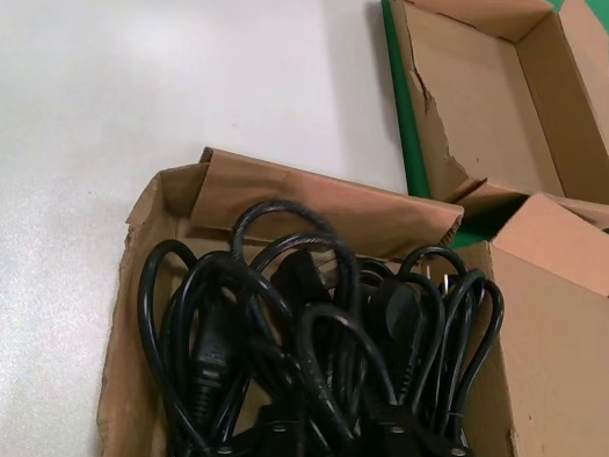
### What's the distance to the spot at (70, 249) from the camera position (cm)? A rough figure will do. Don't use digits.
Twenty-four centimetres.

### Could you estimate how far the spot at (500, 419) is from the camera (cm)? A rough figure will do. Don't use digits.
Twenty-seven centimetres.

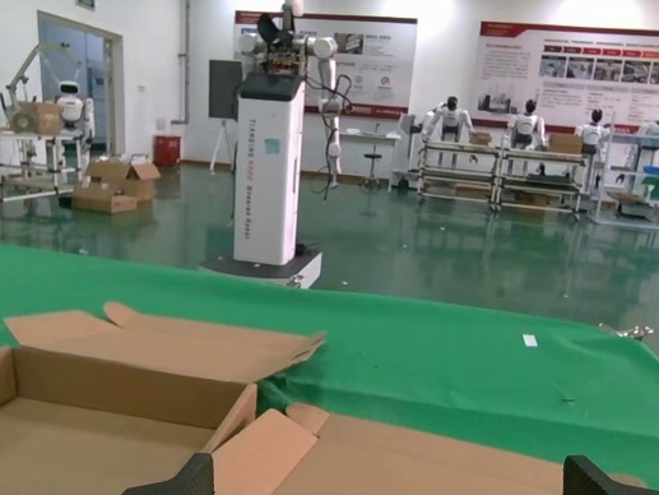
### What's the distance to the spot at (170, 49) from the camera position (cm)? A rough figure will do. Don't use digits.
Six hundred eighty-three centimetres.

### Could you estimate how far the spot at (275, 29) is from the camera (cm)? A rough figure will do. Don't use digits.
Two hundred fifty-two centimetres.

